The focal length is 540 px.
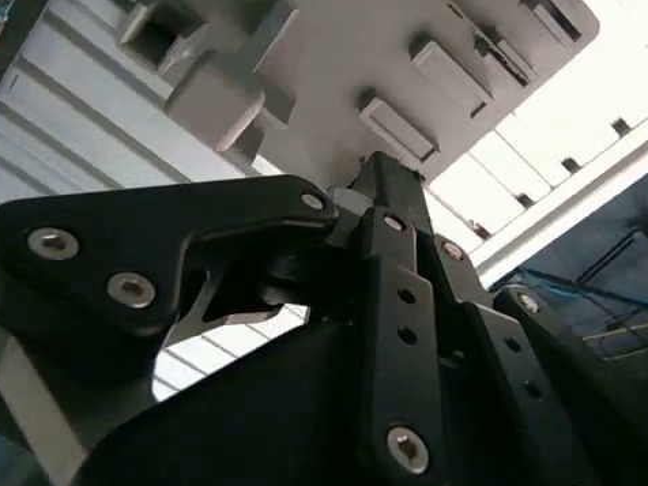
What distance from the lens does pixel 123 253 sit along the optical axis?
0.267ft

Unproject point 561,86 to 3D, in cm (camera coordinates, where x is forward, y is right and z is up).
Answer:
(33.2, 15.2, 10.0)

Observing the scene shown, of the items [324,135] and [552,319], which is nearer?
[552,319]

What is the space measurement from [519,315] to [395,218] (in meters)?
0.04

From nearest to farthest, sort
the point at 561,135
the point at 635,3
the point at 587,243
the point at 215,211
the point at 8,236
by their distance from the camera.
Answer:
the point at 8,236, the point at 215,211, the point at 635,3, the point at 561,135, the point at 587,243

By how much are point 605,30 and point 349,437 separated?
1.087ft

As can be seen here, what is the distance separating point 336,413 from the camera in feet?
0.25

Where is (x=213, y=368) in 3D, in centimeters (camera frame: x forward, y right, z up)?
(50.9, -10.1, -11.5)

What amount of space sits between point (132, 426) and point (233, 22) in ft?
0.98

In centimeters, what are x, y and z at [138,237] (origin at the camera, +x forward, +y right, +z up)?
(8.5, -2.9, 0.1)

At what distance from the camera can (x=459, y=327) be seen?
10.4 centimetres

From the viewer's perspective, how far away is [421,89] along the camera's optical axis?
1.089 ft

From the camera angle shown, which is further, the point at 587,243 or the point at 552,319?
the point at 587,243

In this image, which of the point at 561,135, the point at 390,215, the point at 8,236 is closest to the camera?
the point at 8,236

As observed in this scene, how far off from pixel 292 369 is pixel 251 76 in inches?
6.20

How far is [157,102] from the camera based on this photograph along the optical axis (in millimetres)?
361

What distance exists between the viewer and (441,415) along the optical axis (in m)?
0.07

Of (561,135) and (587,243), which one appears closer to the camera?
(561,135)

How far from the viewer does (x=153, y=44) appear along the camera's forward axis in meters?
0.30

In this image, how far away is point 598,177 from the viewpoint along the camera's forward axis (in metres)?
0.37

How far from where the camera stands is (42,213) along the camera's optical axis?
0.08 m

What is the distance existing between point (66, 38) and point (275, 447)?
35.0cm
